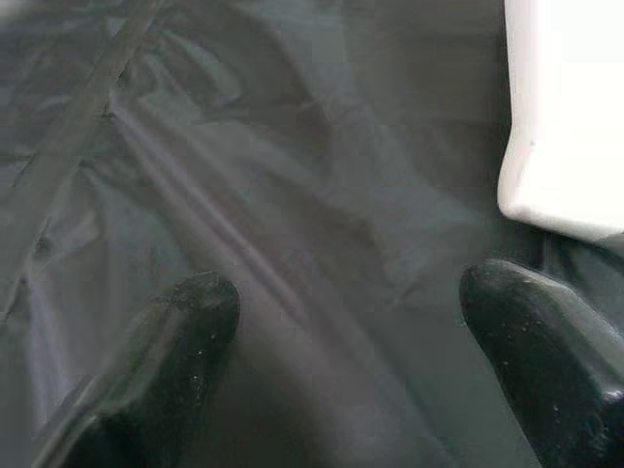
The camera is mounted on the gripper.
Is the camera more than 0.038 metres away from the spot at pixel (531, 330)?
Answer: yes
